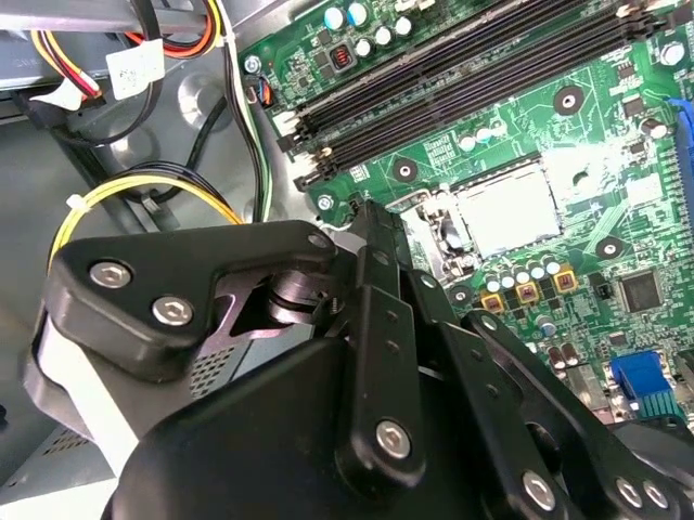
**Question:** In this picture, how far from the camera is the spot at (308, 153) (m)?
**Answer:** It's 0.207 metres away.

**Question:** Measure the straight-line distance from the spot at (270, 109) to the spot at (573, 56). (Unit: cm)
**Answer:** About 13.2 centimetres apart.

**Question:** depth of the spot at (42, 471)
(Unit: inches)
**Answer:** Around 5.5 inches.

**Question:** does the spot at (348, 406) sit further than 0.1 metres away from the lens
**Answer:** no

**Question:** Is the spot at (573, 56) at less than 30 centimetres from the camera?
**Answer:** yes

